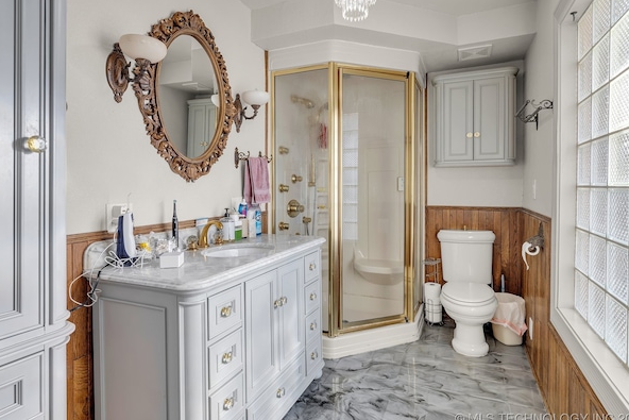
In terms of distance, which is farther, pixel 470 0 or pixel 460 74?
pixel 460 74

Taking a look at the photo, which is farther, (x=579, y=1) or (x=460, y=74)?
(x=460, y=74)

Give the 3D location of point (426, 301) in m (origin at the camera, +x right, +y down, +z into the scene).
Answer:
(1.02, 0.83, 3.35)

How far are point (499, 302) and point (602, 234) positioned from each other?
1543 mm

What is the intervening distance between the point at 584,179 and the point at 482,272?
65.5 inches

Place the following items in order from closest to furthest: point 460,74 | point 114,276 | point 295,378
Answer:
point 114,276 < point 295,378 < point 460,74

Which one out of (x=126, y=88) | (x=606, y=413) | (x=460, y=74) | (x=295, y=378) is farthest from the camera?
(x=460, y=74)

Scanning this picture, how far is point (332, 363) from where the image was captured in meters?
2.61

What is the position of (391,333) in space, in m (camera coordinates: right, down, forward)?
(0.61, 0.97, 2.90)

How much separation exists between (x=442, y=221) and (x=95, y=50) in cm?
295

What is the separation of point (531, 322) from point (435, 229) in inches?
44.5

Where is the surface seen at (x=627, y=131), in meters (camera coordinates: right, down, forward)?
(1.08, -0.27, 1.27)

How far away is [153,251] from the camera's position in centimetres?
167

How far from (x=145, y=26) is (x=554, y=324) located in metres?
2.52

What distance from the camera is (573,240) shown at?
1.79 m

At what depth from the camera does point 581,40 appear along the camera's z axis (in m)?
1.73

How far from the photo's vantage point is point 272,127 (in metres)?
2.85

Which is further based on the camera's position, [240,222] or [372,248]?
[372,248]

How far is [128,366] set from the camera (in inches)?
56.3

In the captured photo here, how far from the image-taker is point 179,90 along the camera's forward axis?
1.98m

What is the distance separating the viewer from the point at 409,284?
301 cm

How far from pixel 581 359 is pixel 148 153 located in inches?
81.2

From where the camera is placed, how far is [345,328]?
2.78 metres
